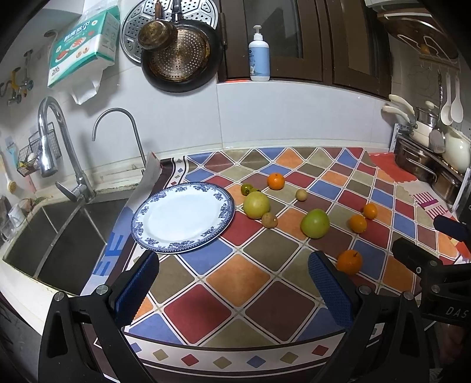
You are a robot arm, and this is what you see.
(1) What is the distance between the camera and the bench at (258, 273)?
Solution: Roughly 9.7 inches from the viewpoint.
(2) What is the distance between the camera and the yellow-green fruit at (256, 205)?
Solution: Roughly 12.6 inches from the viewpoint.
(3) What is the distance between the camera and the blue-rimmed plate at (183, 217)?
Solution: Roughly 14.2 inches from the viewpoint.
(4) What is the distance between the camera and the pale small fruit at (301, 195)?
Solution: Roughly 14.5 inches from the viewpoint.
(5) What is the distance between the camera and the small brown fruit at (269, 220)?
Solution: Roughly 12.2 inches from the viewpoint.
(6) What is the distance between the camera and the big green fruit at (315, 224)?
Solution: Roughly 10.6 inches from the viewpoint.
